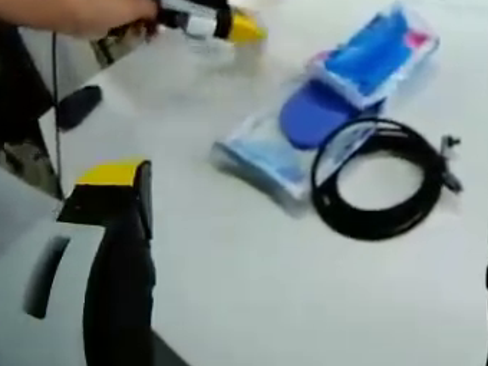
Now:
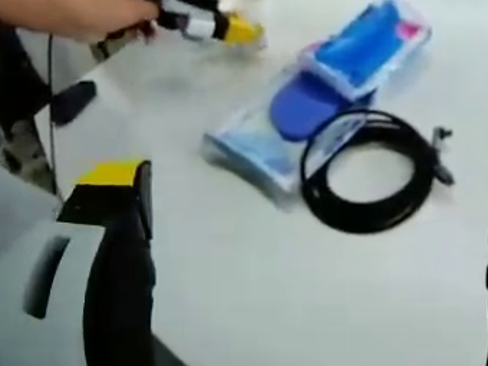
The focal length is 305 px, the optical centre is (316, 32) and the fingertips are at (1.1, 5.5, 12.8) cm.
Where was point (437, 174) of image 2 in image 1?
[446, 181]
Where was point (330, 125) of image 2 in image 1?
[340, 133]
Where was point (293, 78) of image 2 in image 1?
[302, 86]
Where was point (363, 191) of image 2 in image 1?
[373, 199]
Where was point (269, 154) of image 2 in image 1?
[279, 162]
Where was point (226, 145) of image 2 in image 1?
[236, 153]
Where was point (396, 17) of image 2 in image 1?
[405, 27]
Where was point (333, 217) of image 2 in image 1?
[343, 224]
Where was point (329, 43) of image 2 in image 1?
[338, 52]
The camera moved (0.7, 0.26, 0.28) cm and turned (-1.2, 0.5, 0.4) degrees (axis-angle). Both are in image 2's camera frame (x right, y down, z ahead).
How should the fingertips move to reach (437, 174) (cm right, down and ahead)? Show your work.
Same point in image 1: (446, 181)
Lens distortion: too large to triangulate
Estimated depth: about 19.6 cm
Right of the camera: about 9.0 cm
Down from the camera: about 10.6 cm
Offset = (right, down, depth) - fingertips = (9.0, 10.6, 19.6) - (1.1, 5.5, 12.8) = (7.9, 5.1, 6.8) cm
Between the fingers? no
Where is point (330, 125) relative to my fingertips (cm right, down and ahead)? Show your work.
Same point in image 1: (340, 133)
Lens distortion: small
With the camera's turn undone = (340, 133) rotated by (1.2, -0.5, -0.4) degrees = (338, 126)
Disparity in x = 338 - 330 = 8 px, too small to triangulate
Estimated depth: about 26.5 cm
Right of the camera: about 1.3 cm
Down from the camera: about 8.4 cm
Offset = (right, down, depth) - fingertips = (1.3, 8.4, 26.5) - (1.1, 5.5, 12.8) = (0.2, 2.9, 13.7) cm
Between the fingers? no
